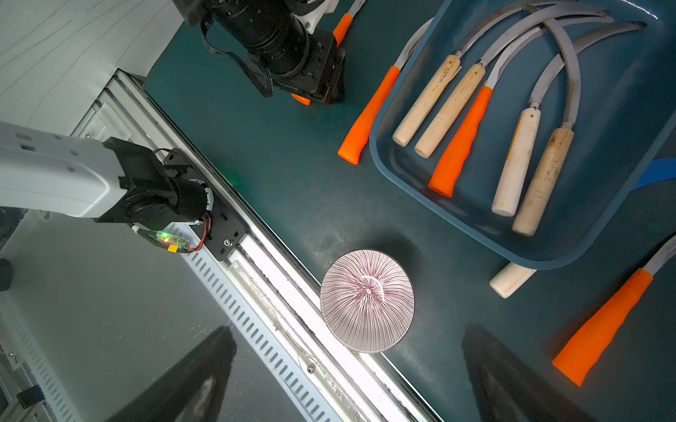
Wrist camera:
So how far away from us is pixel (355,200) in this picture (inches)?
13.9 inches
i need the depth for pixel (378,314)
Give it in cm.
31.3 centimeters
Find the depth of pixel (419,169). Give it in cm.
33.2 centimeters
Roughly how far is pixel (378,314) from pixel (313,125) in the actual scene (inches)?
10.9 inches
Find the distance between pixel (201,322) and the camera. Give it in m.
0.389 meters
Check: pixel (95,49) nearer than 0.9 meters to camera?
Yes
